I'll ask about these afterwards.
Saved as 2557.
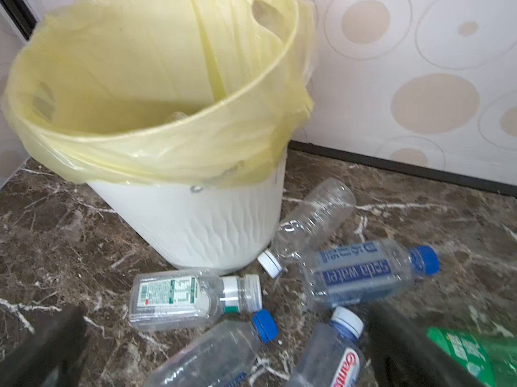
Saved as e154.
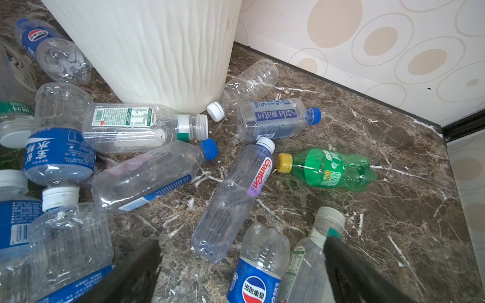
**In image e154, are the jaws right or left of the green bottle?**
left

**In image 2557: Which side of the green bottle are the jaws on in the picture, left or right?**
left

